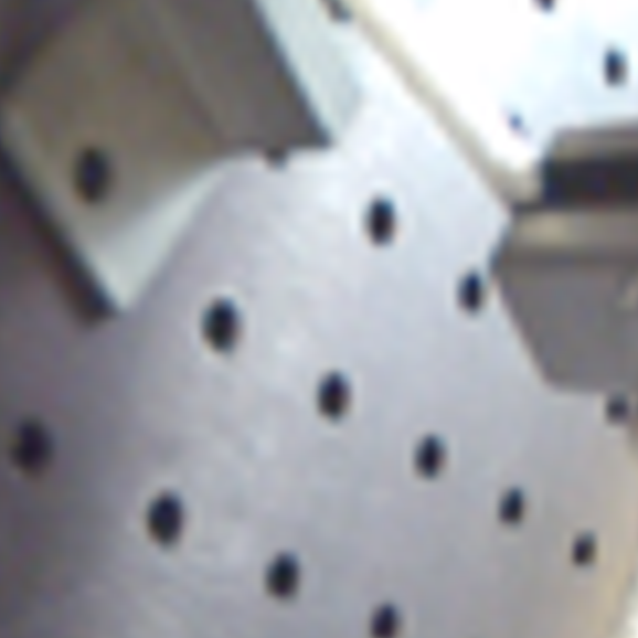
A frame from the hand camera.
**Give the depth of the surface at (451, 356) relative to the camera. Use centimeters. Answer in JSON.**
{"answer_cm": 20.7}

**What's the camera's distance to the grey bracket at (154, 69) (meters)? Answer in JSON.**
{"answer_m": 0.163}

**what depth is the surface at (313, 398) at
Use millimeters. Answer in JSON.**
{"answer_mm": 189}

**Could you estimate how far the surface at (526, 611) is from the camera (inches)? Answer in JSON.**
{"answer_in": 8.8}

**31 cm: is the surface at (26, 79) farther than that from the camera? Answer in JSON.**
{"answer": false}

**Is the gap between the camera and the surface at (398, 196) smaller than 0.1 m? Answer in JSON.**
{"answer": false}

